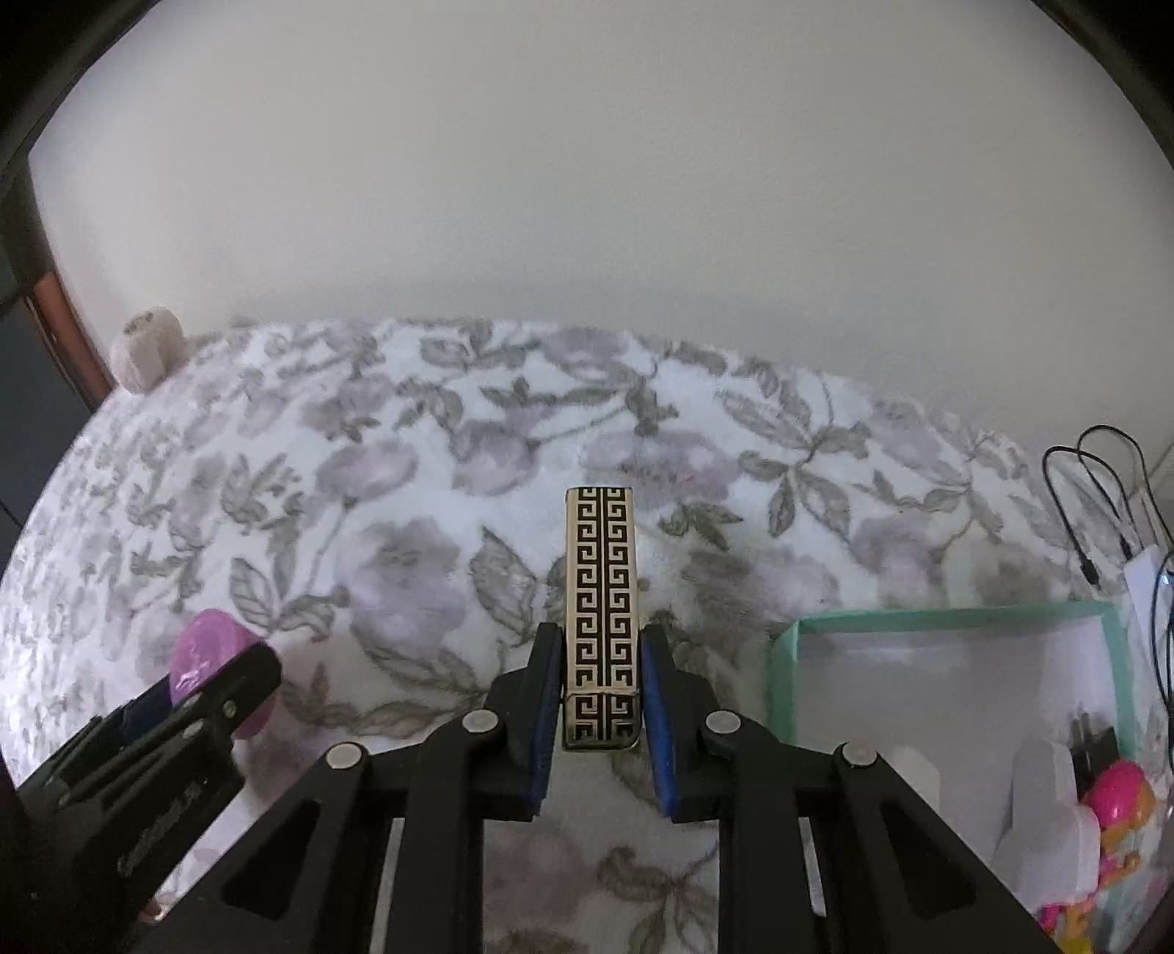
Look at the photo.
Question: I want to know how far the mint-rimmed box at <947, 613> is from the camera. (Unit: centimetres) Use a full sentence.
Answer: The estimated depth of the mint-rimmed box at <947, 613> from the camera is 13.6 cm.

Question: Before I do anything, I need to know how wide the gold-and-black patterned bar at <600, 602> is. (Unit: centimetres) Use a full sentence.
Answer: A grasp on the gold-and-black patterned bar at <600, 602> requires a jaw opening of about 2.0 cm.

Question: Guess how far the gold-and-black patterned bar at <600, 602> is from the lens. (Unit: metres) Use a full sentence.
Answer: The z-distance from the camera to the gold-and-black patterned bar at <600, 602> is 0.125 m.

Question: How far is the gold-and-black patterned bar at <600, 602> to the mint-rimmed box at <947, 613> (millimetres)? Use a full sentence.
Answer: Between the gold-and-black patterned bar at <600, 602> and the mint-rimmed box at <947, 613>, the distance is 139 mm.

